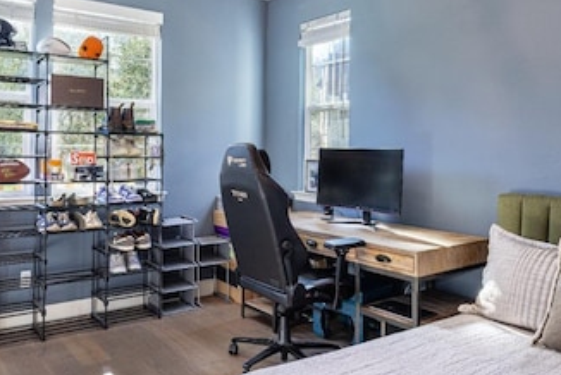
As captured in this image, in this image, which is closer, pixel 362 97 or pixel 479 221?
pixel 479 221

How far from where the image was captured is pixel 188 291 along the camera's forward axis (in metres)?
4.02

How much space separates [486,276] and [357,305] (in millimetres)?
796

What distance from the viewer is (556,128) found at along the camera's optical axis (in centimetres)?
288

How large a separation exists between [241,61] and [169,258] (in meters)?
1.90

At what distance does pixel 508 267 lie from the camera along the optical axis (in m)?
2.44

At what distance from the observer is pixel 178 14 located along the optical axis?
4.06 m

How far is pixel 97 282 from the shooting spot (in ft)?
12.1

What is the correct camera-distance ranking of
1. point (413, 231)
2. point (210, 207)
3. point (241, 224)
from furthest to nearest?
point (210, 207)
point (413, 231)
point (241, 224)

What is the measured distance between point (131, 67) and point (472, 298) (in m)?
2.93

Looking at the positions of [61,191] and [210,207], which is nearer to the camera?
[61,191]

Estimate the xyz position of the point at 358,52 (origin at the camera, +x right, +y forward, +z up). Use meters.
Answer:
(0.58, 3.87, 1.05)

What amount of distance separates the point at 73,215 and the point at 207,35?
1.96 m

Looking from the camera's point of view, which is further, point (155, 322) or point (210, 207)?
point (210, 207)

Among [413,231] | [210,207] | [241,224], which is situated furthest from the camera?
[210,207]

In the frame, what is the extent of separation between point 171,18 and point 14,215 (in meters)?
2.02

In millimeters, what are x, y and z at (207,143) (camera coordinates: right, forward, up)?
(-665, 4338, 397)

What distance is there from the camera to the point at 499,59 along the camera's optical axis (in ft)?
10.1

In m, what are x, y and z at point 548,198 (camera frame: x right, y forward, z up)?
(1.38, 2.85, -0.04)

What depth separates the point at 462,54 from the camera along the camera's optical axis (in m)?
3.27

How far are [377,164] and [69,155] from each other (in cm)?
221

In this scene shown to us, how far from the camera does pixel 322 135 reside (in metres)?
4.30

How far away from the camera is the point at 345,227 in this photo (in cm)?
347
